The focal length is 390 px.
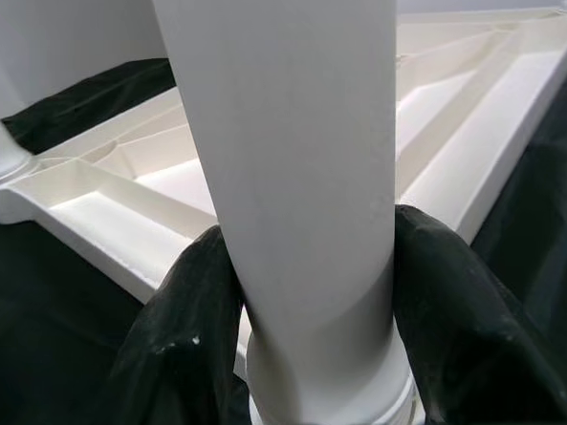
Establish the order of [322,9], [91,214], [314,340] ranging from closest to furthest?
[322,9] < [314,340] < [91,214]

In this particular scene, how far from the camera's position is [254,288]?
0.074m

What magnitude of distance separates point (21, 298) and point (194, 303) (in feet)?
0.704

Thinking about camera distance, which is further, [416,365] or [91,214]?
[91,214]

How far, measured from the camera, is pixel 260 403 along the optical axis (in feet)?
0.300

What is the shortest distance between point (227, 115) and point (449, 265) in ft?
0.145

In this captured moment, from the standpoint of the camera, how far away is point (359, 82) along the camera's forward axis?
2.31 inches

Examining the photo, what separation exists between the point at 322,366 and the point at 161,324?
1.41 inches

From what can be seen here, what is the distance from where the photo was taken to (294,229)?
2.53 inches

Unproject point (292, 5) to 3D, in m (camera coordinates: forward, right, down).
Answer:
(0.053, 0.001, -0.029)

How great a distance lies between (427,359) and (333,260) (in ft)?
0.075

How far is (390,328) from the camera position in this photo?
0.083 metres

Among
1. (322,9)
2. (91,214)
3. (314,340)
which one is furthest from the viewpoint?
(91,214)

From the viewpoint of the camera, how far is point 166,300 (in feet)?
0.215

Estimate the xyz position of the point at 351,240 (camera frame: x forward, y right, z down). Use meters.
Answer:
(0.066, 0.012, 0.005)

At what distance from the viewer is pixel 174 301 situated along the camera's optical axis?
0.065 meters

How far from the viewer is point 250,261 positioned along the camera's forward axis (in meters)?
0.071

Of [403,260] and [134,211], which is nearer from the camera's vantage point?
[403,260]

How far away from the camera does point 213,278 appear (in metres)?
0.069

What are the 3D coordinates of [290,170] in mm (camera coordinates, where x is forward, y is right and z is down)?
(60, 1, -7)

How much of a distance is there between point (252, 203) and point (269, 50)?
2.4 centimetres

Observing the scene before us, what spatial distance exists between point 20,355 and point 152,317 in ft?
0.582

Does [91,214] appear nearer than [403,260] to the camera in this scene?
No
